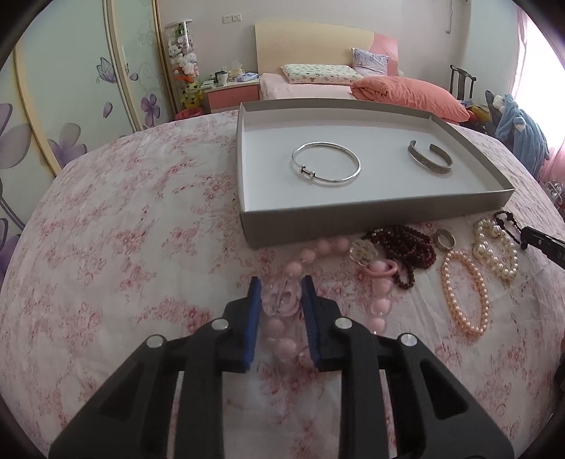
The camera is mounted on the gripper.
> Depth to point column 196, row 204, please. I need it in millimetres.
178 millimetres
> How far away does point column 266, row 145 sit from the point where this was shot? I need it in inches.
9.2 inches
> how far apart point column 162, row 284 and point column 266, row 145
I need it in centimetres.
18.0 centimetres
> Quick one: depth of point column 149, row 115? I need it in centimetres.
128.7 centimetres
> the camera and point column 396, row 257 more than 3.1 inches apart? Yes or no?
Yes
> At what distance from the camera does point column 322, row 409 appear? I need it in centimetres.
8.3 centimetres
